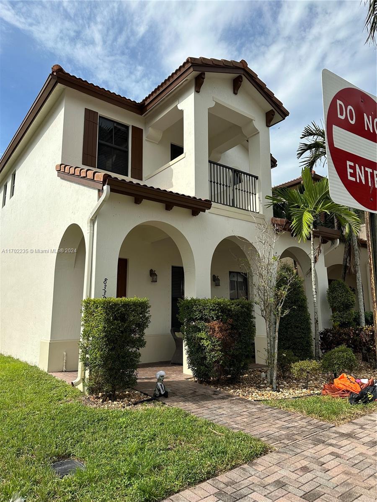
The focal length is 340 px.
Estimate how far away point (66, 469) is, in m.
3.529
